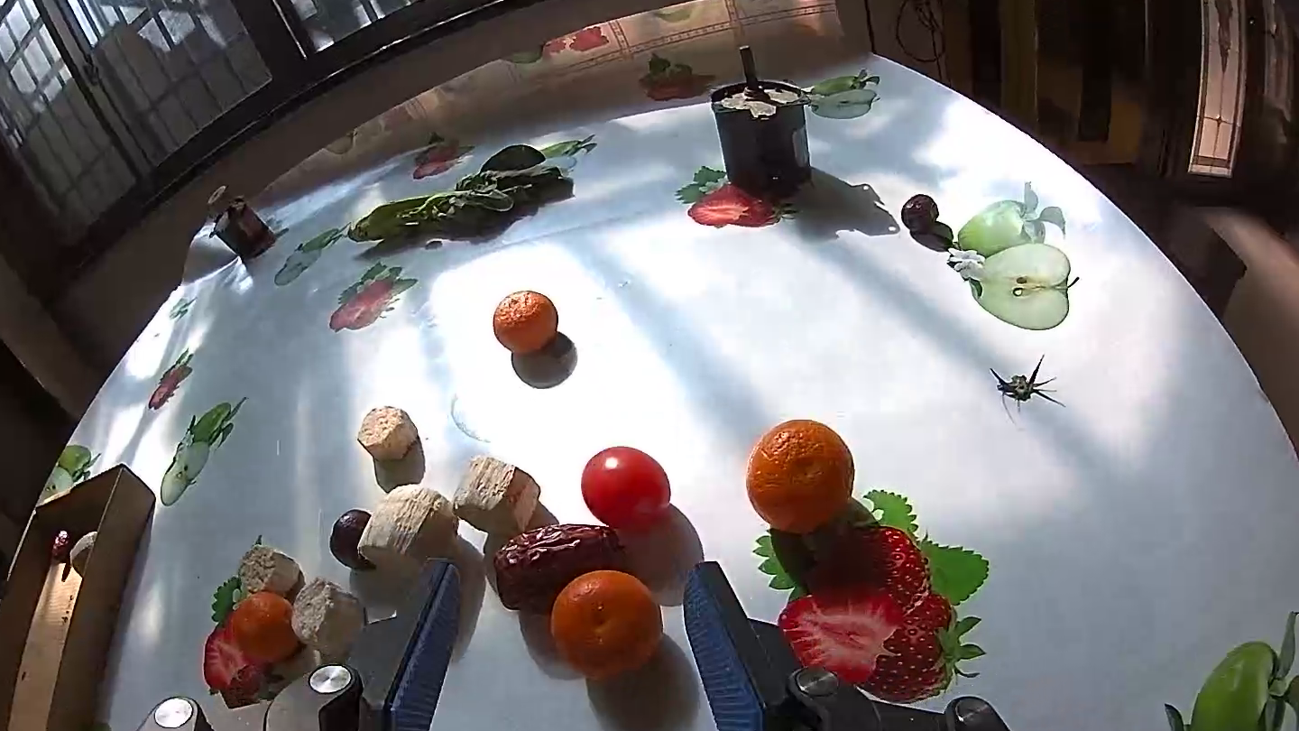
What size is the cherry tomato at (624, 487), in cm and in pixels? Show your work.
Actual size ≈ 3.0 cm
Edges: (581, 487), (669, 487)
Size in the image = 669 − 581 = 88 px
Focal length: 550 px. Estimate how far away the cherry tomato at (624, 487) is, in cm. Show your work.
Distance from the camera = focal length × actual size ÷ size in the image = 550 × 3.0 ÷ 88 = 18.8 cm
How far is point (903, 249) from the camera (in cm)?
24.1
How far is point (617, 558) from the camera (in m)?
0.18
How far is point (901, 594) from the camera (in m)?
0.15
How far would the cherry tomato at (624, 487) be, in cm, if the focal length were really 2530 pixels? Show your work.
Distance from the camera = focal length × actual size ÷ size in the image = 2530 × 3.0 ÷ 88 = 86.2 cm
